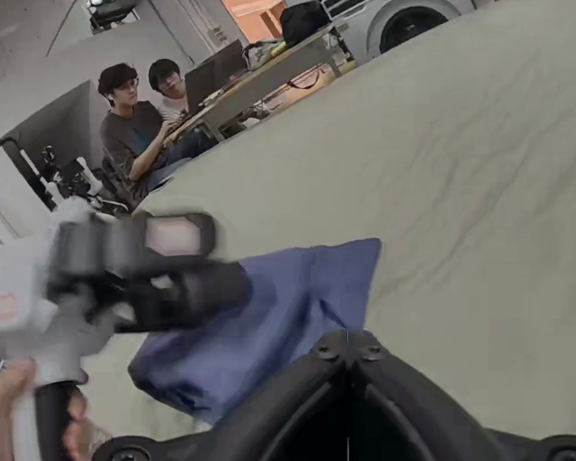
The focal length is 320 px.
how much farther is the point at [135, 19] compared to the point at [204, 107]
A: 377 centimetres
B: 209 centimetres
A
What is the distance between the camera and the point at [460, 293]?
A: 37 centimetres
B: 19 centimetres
B
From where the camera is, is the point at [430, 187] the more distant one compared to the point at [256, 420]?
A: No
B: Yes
B
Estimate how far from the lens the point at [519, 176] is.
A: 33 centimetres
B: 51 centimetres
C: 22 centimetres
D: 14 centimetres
C
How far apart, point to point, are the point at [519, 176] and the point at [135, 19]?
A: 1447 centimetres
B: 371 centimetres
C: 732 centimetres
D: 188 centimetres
C
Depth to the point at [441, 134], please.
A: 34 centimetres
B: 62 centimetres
A
